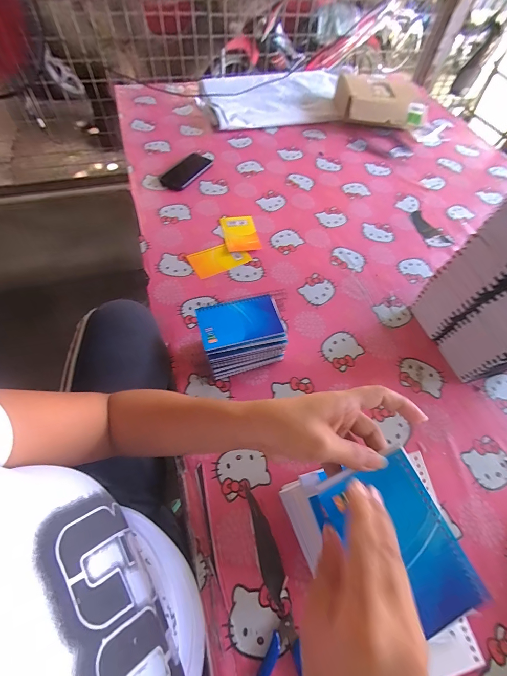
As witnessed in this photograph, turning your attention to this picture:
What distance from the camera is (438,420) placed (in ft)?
1.669

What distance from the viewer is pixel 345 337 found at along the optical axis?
59.6 cm

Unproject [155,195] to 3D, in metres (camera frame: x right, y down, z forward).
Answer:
(-0.262, -0.379, 0.827)

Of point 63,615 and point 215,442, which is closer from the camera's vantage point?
point 63,615

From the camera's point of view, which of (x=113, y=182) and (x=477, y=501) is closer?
(x=477, y=501)

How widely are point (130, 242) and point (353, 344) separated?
4.632 feet

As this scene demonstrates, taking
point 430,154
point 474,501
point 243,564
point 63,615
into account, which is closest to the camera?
point 63,615

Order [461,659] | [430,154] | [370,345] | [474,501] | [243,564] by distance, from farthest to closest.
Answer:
1. [430,154]
2. [370,345]
3. [474,501]
4. [243,564]
5. [461,659]

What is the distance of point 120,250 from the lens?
5.354 ft

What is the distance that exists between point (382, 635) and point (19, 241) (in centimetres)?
182.9

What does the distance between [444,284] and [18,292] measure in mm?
2014

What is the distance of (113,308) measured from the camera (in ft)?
1.574

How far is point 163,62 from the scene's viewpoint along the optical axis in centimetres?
120.8

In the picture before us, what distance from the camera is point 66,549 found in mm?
173

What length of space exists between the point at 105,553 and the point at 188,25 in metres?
1.556

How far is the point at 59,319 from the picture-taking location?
1.827m

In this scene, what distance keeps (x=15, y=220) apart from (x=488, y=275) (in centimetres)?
173.1

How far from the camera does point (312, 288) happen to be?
2.177ft

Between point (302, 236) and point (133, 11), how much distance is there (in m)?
1.074

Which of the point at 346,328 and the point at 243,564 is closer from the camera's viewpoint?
the point at 243,564

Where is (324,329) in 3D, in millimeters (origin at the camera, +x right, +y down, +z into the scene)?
(146, -15, 606)

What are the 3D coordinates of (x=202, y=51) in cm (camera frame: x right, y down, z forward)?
(-18.5, -104.8, 116.6)

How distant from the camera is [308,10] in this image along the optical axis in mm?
1216
